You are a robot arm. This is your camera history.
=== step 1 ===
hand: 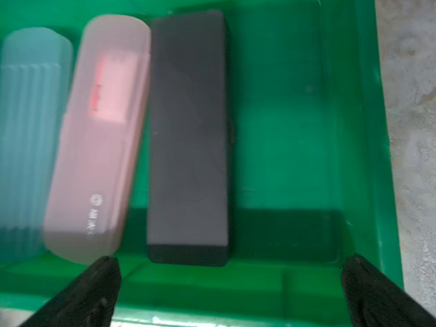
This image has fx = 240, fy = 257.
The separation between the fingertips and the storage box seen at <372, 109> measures 4 inches.
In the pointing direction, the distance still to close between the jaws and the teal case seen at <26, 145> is 6 inches.
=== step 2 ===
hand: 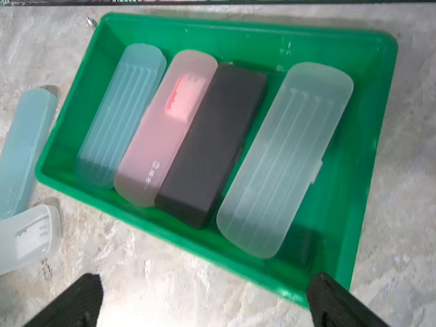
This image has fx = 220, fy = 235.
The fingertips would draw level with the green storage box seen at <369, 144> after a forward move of 5 inches.
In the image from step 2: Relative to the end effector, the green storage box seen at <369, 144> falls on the right.
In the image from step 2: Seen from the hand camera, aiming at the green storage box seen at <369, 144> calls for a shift up.
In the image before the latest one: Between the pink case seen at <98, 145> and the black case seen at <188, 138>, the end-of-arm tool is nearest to the black case.
